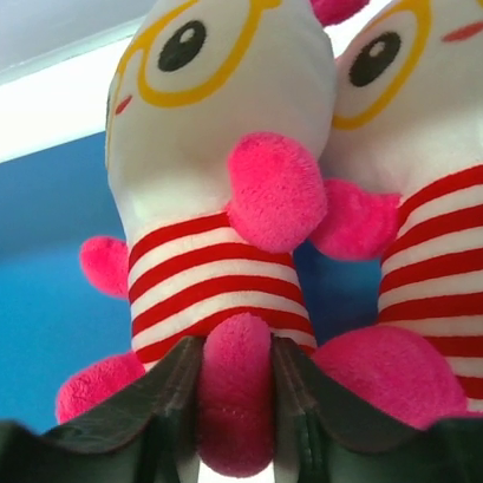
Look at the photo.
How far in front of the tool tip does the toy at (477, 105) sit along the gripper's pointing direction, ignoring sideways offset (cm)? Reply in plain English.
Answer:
Looks like 5.4 centimeters.
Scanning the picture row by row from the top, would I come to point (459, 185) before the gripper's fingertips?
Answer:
Yes.
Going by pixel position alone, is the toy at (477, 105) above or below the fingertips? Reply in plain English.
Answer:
The toy at (477, 105) appears above the fingertips in the camera image.
